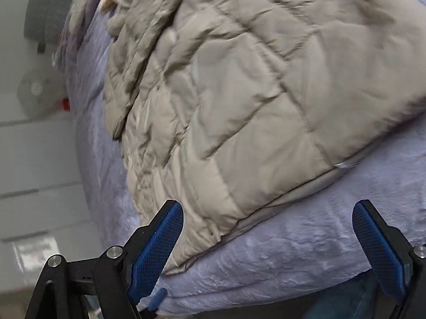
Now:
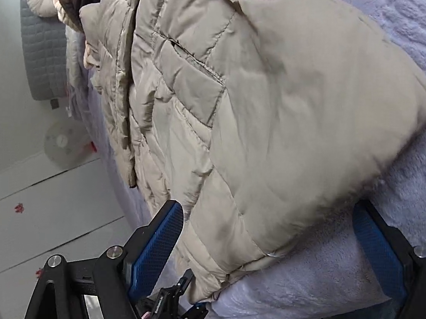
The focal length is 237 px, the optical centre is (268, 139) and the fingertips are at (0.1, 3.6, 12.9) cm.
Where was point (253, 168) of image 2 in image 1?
[343, 85]
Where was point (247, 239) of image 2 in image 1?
[311, 154]
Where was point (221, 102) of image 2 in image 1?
[309, 41]
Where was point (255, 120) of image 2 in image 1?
[353, 51]
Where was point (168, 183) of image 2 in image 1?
[184, 124]
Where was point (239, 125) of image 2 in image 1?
[329, 57]
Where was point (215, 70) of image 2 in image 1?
[308, 18]
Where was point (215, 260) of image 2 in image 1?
[237, 198]
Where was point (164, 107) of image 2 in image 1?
[226, 42]
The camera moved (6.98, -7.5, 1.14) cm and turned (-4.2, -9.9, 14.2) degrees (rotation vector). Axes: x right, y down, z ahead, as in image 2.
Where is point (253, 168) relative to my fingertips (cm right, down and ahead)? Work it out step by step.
In image 1: (343, 85)
Lens distortion: small
Without the rotation = (343, 85) rotated by (4.2, 9.9, -14.2) degrees = (373, 38)
Disparity in y = 38 - 168 = -130 px
Pixels from centre = 38 - 139 = -101 px
Depth = (focal length * move down - pixels from centre * move ahead) / disparity = (237 * (-7.5) - (-101) * 1.14) / (-130) = (-1777.5 - (-115.14)) / (-130) = -1662.36 / (-130) = 12.8 cm
Right of the camera = (x - centre x) * depth / focal length = (253 - 268) * 12.8 / 237 = -0.8 cm
Down from the camera = (y - centre y) * depth / focal length = (168 - 139) * 12.8 / 237 = 1.6 cm
Offset = (right, down, depth) - fingertips = (-0.8, 1.6, 12.8) - (0.1, 3.6, 12.9) = (-0.9, -2.0, -0.1) cm
Between the fingers? no
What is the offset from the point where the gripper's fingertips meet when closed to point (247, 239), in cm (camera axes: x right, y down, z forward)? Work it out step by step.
In image 1: (311, 154)
Lens distortion: small
Without the rotation = (311, 154) rotated by (4.2, 9.9, -14.2) degrees = (355, 120)
Disparity in y = 120 - 239 = -119 px
Pixels from centre = 120 - 139 = -19 px
Depth = (focal length * move down - pixels from centre * move ahead) / disparity = (237 * (-7.5) - (-19) * 1.14) / (-119) = (-1777.5 - (-21.66)) / (-119) = -1755.84 / (-119) = 14.8 cm
Right of the camera ≈ -1.5 cm
Down from the camera ≈ 6.7 cm
Offset = (right, down, depth) - fingertips = (-1.5, 6.7, 14.8) - (0.1, 3.6, 12.9) = (-1.6, 3.1, 1.9) cm
Between the fingers? no
